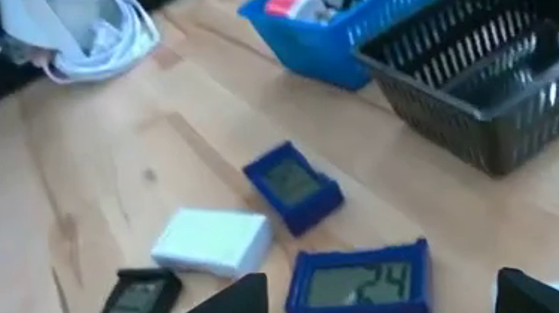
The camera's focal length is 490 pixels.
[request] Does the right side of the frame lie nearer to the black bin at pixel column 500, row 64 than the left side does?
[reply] yes
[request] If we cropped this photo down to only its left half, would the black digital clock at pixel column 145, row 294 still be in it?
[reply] yes
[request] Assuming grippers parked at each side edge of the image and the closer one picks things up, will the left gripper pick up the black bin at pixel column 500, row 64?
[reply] no
